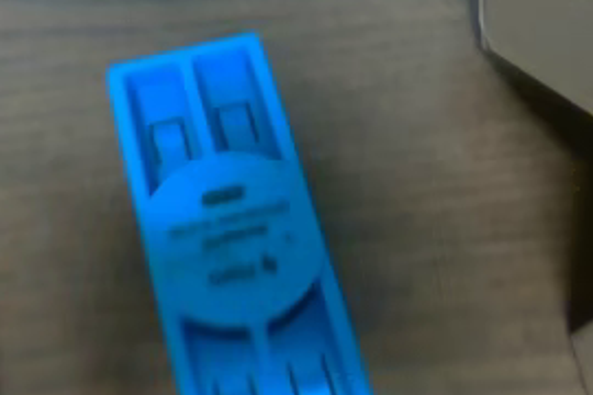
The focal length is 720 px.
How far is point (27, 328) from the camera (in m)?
0.226
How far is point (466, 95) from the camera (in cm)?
25.3
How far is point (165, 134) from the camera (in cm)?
22.1
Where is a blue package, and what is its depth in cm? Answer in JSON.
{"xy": [262, 347], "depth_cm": 20.2}
